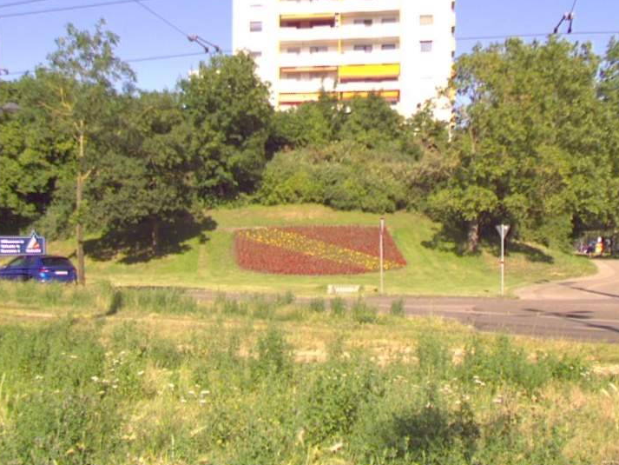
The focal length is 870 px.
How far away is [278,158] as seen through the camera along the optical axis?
56.5m

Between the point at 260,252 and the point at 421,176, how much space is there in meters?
12.5

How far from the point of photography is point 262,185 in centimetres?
5393

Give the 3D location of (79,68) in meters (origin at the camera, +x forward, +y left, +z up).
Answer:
(25.27, 6.78, 4.70)

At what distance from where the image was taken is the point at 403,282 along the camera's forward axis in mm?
41929

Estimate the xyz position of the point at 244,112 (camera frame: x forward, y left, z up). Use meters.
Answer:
(51.93, 3.91, 7.01)

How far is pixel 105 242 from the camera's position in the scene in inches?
2018

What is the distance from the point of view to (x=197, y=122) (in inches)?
2065

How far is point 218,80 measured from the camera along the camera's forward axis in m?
51.8

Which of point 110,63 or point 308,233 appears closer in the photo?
point 110,63

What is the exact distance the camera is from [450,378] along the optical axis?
351 inches

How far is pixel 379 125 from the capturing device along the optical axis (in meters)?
62.9

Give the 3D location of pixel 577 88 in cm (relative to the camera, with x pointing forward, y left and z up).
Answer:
(7266, -2222, 1161)

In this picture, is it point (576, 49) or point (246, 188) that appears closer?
point (246, 188)

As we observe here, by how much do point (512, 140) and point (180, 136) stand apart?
1706 centimetres

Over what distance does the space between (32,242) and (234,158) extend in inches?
524

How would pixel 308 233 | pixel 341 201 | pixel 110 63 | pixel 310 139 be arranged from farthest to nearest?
1. pixel 310 139
2. pixel 341 201
3. pixel 308 233
4. pixel 110 63

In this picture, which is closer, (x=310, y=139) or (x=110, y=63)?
(x=110, y=63)

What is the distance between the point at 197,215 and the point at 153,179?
3.31m

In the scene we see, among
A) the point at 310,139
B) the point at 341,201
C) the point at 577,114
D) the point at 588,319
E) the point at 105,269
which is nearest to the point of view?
the point at 588,319

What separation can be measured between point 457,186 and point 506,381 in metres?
38.8

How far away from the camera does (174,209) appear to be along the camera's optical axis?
44348mm

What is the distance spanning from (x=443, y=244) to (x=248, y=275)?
1269cm
